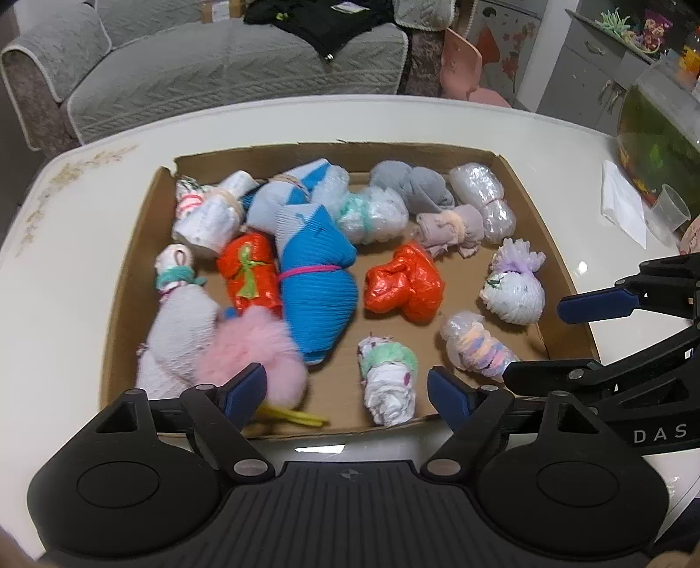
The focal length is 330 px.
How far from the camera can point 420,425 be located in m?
0.177

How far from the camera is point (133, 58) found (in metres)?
0.625

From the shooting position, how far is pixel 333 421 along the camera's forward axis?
0.577ft

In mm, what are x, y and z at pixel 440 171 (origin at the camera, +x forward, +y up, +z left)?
(270, 107, -80)

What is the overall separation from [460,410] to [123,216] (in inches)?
11.96

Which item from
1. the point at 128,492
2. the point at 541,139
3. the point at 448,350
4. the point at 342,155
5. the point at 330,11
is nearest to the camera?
the point at 128,492

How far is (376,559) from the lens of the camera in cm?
3.8

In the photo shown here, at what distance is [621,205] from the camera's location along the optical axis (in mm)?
303

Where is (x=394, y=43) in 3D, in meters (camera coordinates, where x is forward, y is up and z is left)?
(0.693, 0.662, -0.120)

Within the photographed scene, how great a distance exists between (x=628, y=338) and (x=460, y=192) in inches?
7.80

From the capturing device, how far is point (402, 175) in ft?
0.753

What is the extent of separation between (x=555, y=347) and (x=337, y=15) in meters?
0.924

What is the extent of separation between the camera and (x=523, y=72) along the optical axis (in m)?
0.901

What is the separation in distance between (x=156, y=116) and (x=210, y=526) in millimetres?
973

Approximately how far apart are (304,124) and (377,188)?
16.7cm

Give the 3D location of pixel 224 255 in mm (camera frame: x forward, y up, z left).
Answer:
(199, 24, 79)

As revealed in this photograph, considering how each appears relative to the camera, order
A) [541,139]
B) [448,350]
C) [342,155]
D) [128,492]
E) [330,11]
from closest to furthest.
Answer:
[128,492], [448,350], [342,155], [541,139], [330,11]

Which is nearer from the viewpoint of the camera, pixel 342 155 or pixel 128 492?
pixel 128 492

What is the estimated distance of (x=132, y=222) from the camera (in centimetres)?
24.6

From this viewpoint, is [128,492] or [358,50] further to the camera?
[358,50]

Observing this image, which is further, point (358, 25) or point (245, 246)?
point (358, 25)

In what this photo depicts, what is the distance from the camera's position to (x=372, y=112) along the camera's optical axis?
1.122 feet

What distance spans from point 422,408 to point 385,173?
16.2 cm
